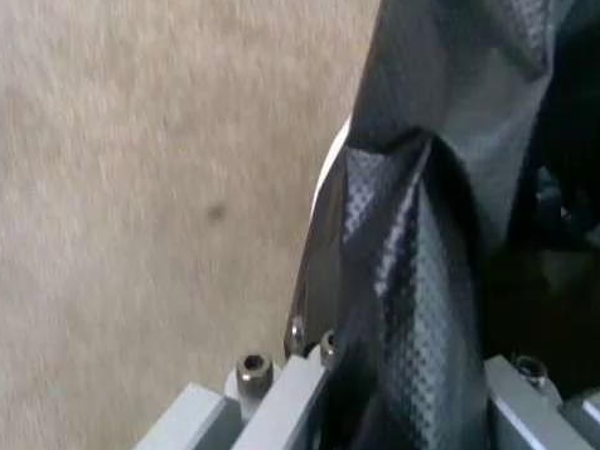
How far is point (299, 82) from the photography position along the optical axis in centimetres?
49.7

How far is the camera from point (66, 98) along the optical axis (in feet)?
1.336

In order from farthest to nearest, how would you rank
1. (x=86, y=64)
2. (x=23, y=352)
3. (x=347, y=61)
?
(x=347, y=61), (x=86, y=64), (x=23, y=352)

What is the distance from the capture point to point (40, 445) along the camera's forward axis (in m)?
0.353

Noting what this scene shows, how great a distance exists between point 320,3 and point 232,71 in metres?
0.141

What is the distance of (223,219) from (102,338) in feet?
0.460

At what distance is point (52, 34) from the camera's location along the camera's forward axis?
1.359ft

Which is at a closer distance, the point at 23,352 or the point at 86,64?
the point at 23,352

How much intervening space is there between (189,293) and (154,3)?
23.9 cm

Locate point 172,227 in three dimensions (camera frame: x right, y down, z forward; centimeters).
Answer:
(-12.7, 0.2, 41.8)

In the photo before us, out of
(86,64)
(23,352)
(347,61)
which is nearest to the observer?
(23,352)

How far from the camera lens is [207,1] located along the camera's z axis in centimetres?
47.7

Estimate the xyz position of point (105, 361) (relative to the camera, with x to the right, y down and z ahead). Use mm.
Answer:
(-176, 93, 378)

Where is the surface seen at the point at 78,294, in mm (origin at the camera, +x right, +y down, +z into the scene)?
(-200, 47, 381)

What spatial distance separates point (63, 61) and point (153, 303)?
197 mm

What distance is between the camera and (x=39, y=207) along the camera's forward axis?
1.258 feet

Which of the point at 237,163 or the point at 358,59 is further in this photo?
the point at 358,59

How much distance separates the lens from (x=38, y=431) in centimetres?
35.4

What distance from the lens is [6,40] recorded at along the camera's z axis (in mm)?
398

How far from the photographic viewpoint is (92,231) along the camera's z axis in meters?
0.394

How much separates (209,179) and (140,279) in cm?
10.3

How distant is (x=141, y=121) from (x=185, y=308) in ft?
0.492

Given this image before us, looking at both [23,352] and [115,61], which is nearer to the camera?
[23,352]
